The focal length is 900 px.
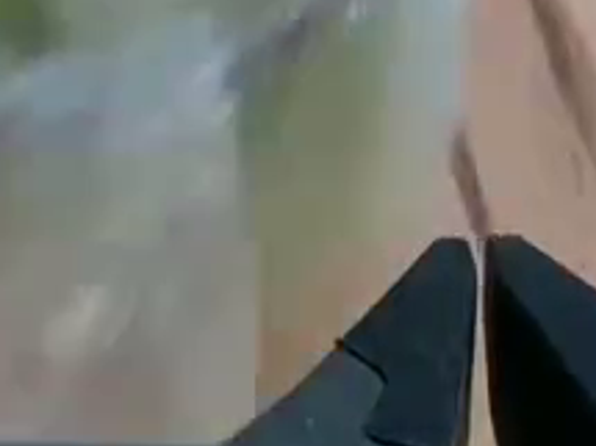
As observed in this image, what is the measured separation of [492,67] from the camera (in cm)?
23.6

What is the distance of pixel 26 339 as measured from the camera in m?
0.23

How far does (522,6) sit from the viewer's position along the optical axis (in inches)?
9.55

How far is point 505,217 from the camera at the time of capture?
0.22 m

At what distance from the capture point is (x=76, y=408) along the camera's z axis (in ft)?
0.72

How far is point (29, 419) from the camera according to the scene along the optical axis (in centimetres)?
22.0

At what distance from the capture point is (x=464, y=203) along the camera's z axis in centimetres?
22.2

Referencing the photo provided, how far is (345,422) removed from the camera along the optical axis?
6.4cm

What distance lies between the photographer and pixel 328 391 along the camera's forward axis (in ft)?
0.22
